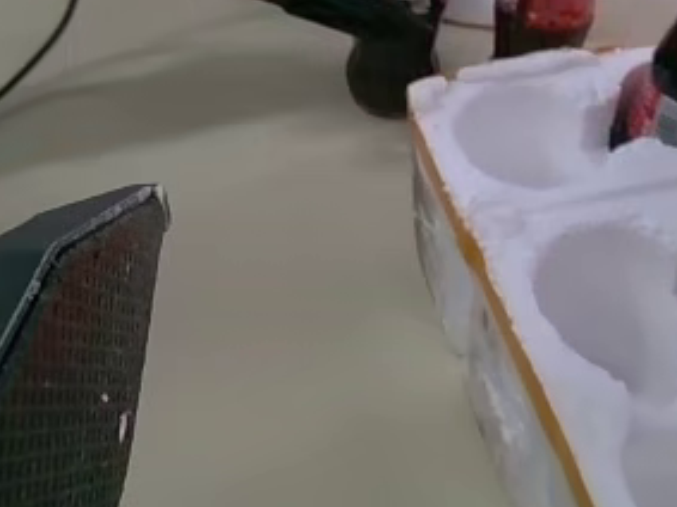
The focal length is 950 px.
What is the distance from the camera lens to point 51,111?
21.70 inches

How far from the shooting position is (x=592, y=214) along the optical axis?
0.38 meters

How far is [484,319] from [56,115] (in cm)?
30.2

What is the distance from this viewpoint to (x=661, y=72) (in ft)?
1.31

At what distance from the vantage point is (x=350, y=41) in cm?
59.6

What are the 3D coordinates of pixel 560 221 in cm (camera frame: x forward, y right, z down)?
(37.6, 9.0, -1.3)

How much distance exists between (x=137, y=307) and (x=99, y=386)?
0.039 feet

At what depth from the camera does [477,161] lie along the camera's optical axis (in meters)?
0.41

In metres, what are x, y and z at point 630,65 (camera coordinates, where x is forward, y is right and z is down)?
(0.439, 0.140, -0.090)

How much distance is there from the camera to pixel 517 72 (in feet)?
1.40

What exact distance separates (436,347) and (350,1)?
18.1 cm

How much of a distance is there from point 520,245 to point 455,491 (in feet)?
0.36

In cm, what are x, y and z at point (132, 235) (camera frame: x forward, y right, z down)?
(9.1, -1.9, -0.2)

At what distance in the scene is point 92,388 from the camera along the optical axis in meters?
0.08

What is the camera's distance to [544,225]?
1.224 ft

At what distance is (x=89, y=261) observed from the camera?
79mm
